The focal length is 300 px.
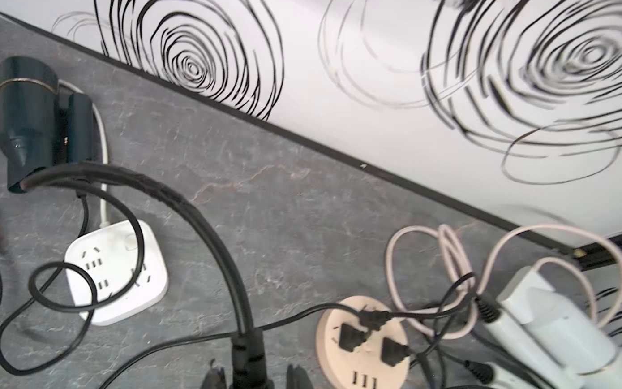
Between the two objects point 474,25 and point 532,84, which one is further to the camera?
point 532,84

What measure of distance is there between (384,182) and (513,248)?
235mm

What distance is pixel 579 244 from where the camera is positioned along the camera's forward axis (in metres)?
0.633

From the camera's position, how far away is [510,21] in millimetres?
387

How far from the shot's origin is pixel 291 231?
434 mm

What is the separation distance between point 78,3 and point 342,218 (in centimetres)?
52.3

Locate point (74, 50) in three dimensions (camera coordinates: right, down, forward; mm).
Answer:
(-385, -219, 439)

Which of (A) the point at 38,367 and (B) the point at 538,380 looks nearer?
(A) the point at 38,367

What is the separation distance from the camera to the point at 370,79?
463 millimetres

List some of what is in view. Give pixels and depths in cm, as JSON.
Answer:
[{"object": "beige hub", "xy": [362, 349], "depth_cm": 36.4}, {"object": "black plug", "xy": [246, 349], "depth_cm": 8.3}, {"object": "white strip", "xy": [114, 271], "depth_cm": 29.7}, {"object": "white dryers", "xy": [561, 340], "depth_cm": 44.4}]

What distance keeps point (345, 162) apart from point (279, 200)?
0.147m

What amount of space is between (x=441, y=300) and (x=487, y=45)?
0.313 meters

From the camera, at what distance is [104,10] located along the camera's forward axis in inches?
17.15

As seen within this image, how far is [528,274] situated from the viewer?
481 millimetres

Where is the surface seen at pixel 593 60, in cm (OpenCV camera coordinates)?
(30.3, -13.5, 40.4)

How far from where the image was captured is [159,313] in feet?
1.053

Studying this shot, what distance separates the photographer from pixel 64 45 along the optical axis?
0.437 m

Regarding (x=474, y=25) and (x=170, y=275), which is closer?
(x=170, y=275)
